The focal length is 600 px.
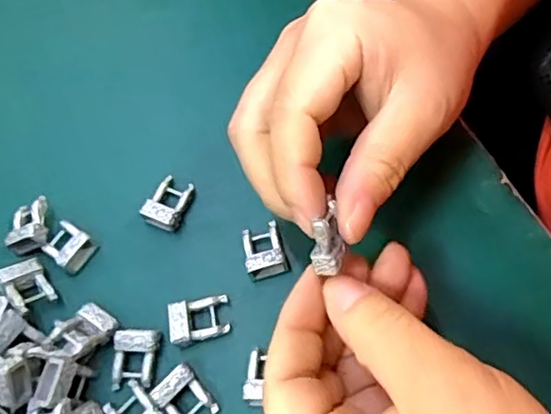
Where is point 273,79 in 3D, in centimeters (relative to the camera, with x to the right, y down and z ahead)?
(0.0, -4.6, 21.2)

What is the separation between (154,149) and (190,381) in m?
0.11

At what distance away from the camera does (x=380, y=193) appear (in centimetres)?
20.4

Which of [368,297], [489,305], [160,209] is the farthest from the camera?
[160,209]

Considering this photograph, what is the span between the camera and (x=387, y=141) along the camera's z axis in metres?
0.20

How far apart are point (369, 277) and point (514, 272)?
0.246 ft

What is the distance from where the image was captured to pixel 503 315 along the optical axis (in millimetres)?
244

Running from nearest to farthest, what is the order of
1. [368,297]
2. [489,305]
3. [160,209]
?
[368,297] < [489,305] < [160,209]

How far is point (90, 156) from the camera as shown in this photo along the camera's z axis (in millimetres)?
296

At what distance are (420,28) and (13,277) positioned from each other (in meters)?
0.20

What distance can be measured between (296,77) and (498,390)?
0.374 ft

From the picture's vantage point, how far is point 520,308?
244 millimetres

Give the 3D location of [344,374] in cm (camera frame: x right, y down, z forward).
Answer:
(2.5, 5.7, 21.7)

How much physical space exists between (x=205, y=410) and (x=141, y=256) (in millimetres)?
72

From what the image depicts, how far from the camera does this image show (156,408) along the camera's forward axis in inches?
9.61

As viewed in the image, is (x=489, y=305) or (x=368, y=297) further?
(x=489, y=305)

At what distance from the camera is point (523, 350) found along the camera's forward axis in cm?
23.7

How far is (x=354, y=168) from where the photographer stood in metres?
0.20

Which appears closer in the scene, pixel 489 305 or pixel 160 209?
pixel 489 305

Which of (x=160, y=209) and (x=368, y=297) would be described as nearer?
(x=368, y=297)

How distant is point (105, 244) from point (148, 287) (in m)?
0.03

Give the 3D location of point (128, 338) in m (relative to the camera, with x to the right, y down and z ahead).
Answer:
(-0.058, 0.051, 0.254)

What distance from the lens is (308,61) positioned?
0.655 ft
